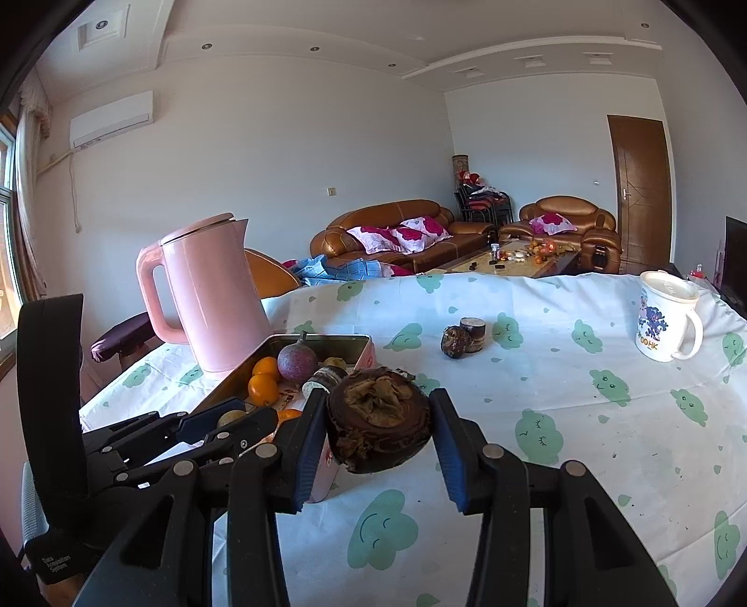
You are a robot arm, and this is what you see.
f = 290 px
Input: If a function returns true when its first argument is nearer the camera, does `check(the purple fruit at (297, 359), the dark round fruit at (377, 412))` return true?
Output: no
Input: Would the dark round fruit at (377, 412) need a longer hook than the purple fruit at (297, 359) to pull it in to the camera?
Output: no
